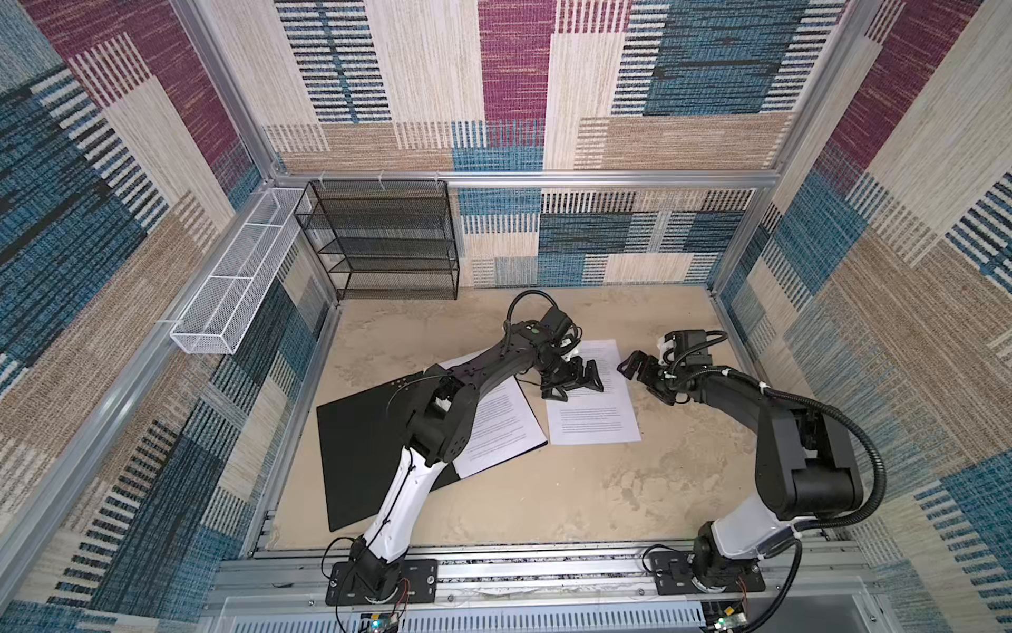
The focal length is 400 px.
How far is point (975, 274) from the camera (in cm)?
56.6
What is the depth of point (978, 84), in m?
0.556
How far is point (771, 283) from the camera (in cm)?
101.4
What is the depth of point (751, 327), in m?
1.110
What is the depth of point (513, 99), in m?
0.840
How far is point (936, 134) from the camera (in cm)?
61.2
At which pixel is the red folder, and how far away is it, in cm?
(358, 428), 73.1 cm
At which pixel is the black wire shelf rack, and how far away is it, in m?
(375, 239), 1.123 m
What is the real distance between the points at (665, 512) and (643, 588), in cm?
15.2
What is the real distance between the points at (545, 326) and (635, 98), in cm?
51.8
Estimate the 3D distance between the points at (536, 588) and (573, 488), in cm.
20.0
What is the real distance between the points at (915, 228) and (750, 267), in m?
0.452
